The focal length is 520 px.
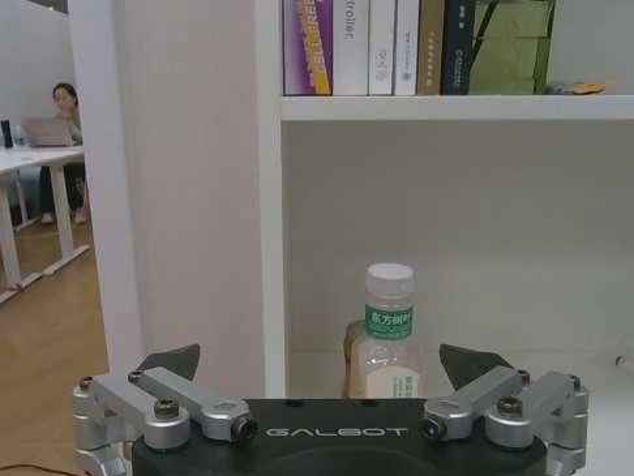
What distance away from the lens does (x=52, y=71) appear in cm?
492.1

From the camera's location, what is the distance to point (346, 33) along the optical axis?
43.8 centimetres

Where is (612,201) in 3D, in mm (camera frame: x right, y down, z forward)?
(381, -47, 676)

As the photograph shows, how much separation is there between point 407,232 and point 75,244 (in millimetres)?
3457

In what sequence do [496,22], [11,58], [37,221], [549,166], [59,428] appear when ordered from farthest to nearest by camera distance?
[11,58] → [37,221] → [59,428] → [549,166] → [496,22]

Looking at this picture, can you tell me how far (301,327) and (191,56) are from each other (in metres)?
0.384

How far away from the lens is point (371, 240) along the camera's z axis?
68.3 centimetres

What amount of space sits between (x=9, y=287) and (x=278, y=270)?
2912 millimetres

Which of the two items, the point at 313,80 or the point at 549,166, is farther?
the point at 549,166

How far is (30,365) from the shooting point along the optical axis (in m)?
2.090

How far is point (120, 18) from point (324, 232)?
36.4 centimetres

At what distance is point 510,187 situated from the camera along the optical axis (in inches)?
26.29

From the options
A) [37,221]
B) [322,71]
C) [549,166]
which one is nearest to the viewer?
[322,71]

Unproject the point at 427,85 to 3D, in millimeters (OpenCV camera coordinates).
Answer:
(95, -132, 448)

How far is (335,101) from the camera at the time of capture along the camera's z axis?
0.399 metres

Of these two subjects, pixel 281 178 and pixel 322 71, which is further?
pixel 322 71

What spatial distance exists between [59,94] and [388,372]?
449.5 cm

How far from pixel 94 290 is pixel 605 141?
9.033 feet

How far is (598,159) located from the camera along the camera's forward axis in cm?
66.0

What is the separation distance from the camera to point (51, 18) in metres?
4.945

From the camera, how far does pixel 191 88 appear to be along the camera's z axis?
63.0 centimetres

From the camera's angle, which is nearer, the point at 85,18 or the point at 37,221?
the point at 85,18

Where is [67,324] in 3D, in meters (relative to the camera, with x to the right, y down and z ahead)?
(-1.224, 0.423, 2.456)
